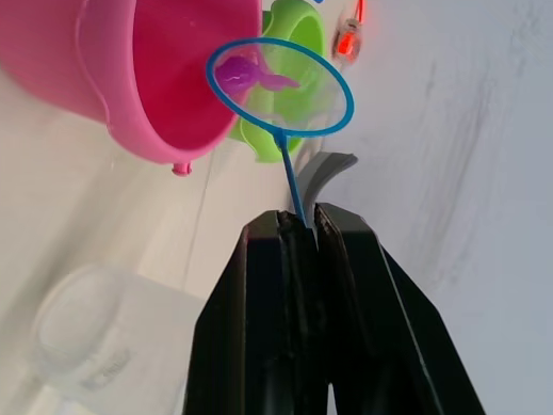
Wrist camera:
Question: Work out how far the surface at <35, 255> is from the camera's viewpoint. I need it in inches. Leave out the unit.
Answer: 10.2

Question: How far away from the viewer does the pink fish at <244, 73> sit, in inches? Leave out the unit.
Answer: 8.0

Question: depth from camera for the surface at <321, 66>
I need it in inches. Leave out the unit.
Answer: 8.3

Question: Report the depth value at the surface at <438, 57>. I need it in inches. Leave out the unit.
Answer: 28.2

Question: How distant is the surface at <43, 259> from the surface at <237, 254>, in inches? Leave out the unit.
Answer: 9.5

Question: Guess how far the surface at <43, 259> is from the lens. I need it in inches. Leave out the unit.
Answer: 10.5

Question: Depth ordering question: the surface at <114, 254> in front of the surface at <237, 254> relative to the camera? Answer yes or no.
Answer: no

